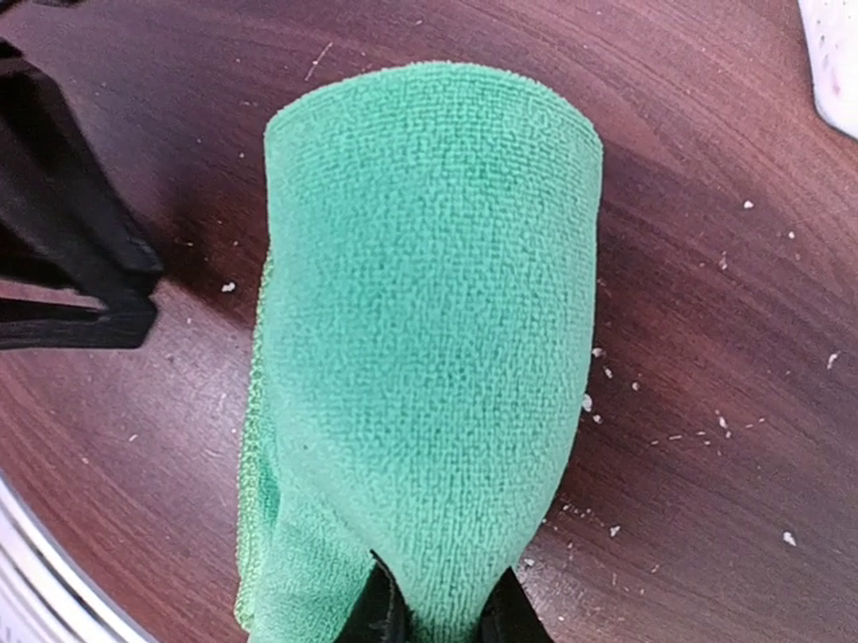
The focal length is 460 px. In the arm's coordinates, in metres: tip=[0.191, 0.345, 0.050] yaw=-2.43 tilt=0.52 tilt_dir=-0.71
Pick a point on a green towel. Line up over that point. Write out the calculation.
Green towel: at (421, 347)
Where the gripper would land: (443, 562)
Offset right in the picture ≈ 0.001 m
Offset up in the picture ≈ 0.048 m
Picture right, in the arm's axes = (cos(yaw), sin(yaw)) = (cos(-2.43), sin(-2.43)) = (-0.757, -0.653)
Picture up, in the arm's axes = (-sin(yaw), cos(yaw)) = (0.653, -0.757)
Move = offset right * picture right + offset up * picture up = 0.001 * (-0.757, -0.653) + 0.048 * (0.653, -0.757) = (0.031, -0.037) m
Target = tip + move = (0.191, 0.345) + (0.031, -0.037) = (0.222, 0.308) m
Length of the move = sqrt(0.031^2 + (-0.037)^2) = 0.048 m
Lined up to begin with (within 0.02 m)? 0.048 >= 0.02, so no
